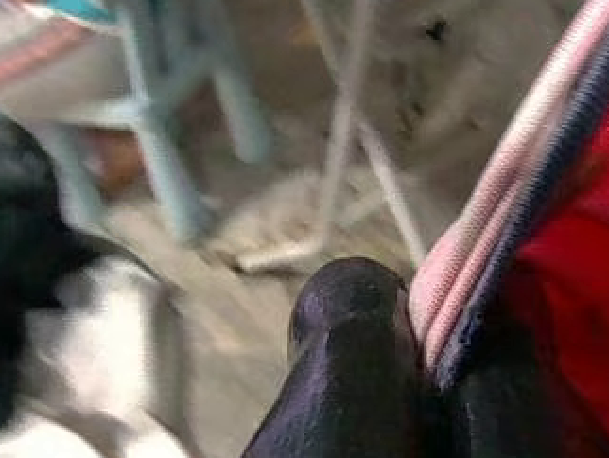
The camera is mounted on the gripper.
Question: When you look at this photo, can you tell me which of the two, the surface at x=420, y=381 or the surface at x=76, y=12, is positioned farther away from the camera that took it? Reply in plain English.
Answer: The surface at x=76, y=12, it's more distant.

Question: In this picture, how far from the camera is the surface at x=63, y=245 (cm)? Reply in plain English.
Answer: Maybe 41.3 centimetres.

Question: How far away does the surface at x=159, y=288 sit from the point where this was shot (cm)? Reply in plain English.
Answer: Close to 38.8 centimetres.

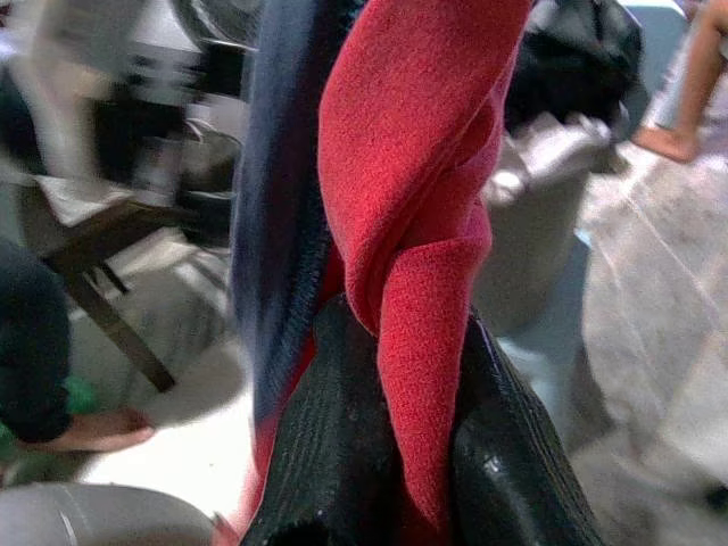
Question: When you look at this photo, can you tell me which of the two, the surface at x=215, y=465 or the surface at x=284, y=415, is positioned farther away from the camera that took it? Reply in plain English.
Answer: The surface at x=215, y=465, it's more distant.

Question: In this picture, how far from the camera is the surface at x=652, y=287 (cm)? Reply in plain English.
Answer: Maybe 100.1 centimetres.

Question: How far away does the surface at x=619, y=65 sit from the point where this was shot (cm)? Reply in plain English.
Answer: Close to 43.1 centimetres.

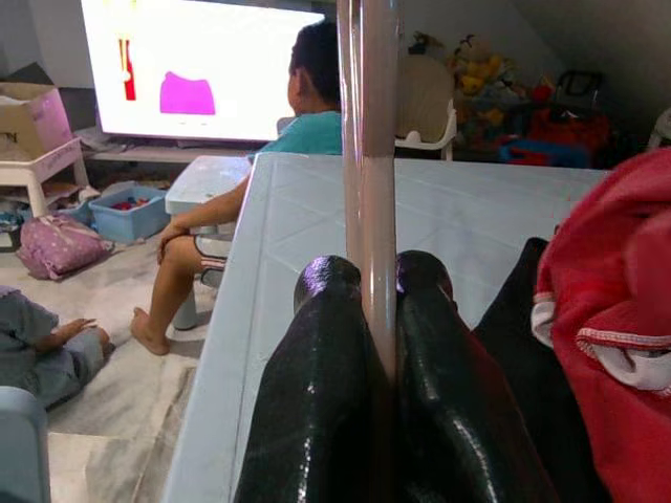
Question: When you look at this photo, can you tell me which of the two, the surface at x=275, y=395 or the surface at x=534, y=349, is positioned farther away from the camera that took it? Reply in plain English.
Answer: The surface at x=534, y=349, it's more distant.

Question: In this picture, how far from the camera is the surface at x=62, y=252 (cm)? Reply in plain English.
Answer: Maybe 153.1 centimetres.

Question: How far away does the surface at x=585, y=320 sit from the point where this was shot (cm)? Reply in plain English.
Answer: Close to 22.9 centimetres.

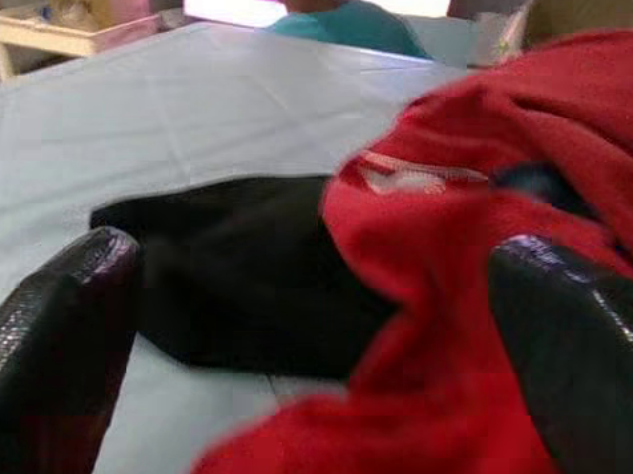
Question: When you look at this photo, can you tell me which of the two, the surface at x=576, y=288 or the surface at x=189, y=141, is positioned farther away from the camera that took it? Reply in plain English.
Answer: The surface at x=189, y=141, it's more distant.

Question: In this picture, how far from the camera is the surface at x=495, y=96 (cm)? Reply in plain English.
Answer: Maybe 19.1 centimetres.

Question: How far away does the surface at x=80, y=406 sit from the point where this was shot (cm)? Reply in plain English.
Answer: Close to 7.1 centimetres.

